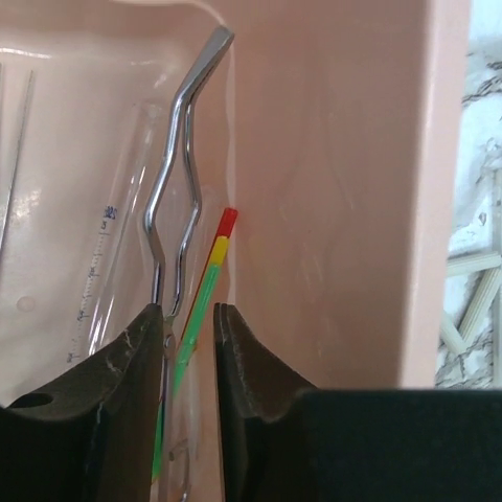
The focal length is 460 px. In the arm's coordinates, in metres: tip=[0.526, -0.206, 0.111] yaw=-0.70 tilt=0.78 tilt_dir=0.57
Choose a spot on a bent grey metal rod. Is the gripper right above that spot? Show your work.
Bent grey metal rod: at (220, 41)
Spot straight below the gripper: (152, 274)
Offset right in the image ≈ 0.012 m
Offset up in the image ≈ 0.088 m
Image right, in the arm's axes = (cos(yaw), sin(yaw)) = (cos(-0.70), sin(-0.70)) = (0.765, -0.644)
Image up, in the arm's axes = (-sin(yaw), cos(yaw)) = (0.644, 0.765)
Move = offset right * image right + offset up * image up = 0.012 * (0.765, -0.644) + 0.088 * (0.644, 0.765) = (0.066, 0.060) m
Goal = tip + move = (0.526, -0.206) + (0.066, 0.060) = (0.592, -0.146) m
Distance to move = sqrt(0.066^2 + 0.060^2) = 0.089 m
Lined up (within 0.02 m)? 0.089 >= 0.02, so no
